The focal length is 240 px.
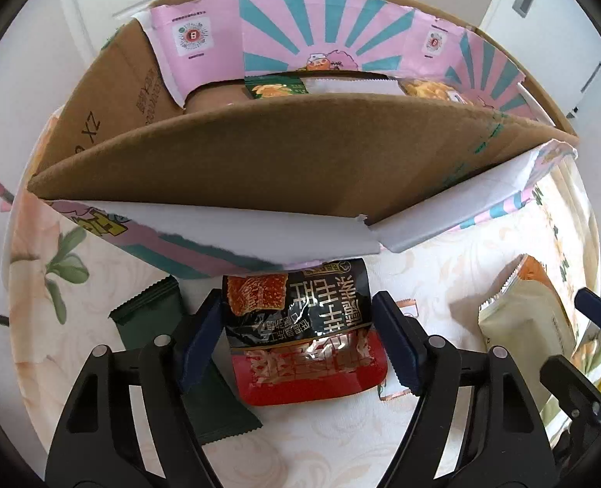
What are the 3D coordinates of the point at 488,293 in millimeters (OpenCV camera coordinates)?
(137, 39, 132)

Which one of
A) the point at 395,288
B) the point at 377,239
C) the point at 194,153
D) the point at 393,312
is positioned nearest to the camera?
the point at 194,153

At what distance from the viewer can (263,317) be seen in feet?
0.349

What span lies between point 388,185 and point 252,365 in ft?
0.318

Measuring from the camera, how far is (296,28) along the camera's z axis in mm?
130

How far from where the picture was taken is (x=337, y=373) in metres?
0.099

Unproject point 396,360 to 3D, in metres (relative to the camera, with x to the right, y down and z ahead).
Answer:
(0.037, 0.046, 0.080)

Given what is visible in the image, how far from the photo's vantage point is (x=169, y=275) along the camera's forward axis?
0.115m

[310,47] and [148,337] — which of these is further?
[310,47]

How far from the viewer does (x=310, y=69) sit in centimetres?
17.2

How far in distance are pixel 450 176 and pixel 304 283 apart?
0.077 m

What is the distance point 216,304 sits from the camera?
0.328 feet

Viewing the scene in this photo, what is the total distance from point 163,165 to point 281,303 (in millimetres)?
84

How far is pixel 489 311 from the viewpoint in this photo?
0.105m

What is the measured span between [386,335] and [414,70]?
25.0 cm

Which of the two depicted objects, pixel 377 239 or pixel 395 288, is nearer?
pixel 377 239

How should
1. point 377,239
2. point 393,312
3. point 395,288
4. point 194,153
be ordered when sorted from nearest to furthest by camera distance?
point 194,153 < point 377,239 < point 393,312 < point 395,288

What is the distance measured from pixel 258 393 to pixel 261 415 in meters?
0.019

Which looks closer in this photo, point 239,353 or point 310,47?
point 239,353

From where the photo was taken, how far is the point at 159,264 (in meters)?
0.089

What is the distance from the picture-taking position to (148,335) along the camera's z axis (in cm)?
10.4

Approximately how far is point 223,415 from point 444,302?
5.73 inches

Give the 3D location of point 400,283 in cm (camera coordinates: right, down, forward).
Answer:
(5.9, 2.4, 13.1)
